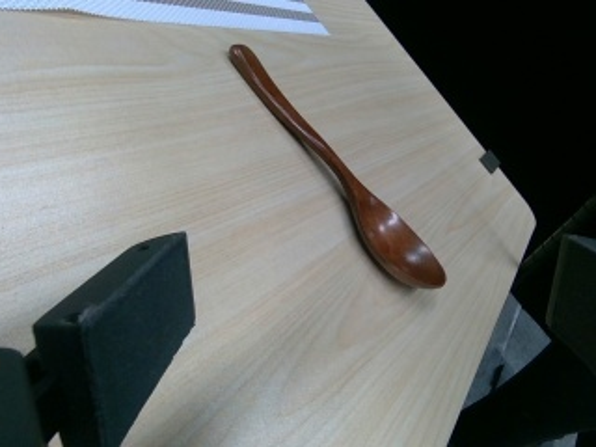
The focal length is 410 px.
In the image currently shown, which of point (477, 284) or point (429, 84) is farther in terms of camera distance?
point (429, 84)

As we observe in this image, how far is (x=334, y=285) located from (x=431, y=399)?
7.2 centimetres

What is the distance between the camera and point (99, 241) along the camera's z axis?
0.14 m

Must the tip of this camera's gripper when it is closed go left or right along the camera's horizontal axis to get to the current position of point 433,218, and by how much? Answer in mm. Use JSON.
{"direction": "right", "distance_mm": 78}

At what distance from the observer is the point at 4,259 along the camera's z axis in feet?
0.41

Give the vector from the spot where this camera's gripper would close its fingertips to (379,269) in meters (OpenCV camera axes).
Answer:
(0.025, 0.018, 0.108)

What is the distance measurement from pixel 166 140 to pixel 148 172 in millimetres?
22

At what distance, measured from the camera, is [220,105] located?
8.55 inches

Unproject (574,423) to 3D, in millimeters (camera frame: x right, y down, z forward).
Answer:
(273, 198, 372)

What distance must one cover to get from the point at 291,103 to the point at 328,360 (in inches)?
6.35

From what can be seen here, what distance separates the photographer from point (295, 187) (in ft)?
0.71

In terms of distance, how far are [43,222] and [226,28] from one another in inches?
6.99

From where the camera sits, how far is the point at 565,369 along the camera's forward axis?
366mm

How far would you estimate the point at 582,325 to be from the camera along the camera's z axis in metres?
0.08

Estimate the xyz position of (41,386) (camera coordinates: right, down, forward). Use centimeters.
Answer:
(-3.7, 2.4, 6.3)

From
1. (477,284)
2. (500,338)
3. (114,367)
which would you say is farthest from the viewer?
(500,338)

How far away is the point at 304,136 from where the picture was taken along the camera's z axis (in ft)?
0.77

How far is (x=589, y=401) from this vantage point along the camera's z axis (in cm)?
35.1

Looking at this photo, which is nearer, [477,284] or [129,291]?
[129,291]

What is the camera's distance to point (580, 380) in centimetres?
35.3

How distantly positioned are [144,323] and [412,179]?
0.26m

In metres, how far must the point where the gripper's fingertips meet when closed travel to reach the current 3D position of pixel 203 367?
0.07

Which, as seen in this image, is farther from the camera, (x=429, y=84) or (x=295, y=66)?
(x=429, y=84)

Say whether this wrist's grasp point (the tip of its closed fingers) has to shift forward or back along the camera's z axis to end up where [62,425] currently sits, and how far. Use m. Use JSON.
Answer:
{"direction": "back", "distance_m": 0.046}

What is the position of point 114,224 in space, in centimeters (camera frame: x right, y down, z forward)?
(-6.4, 0.0, 14.9)

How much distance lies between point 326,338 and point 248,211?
67 mm

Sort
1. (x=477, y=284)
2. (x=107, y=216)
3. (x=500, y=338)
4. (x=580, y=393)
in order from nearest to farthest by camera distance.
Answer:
(x=107, y=216) < (x=477, y=284) < (x=580, y=393) < (x=500, y=338)
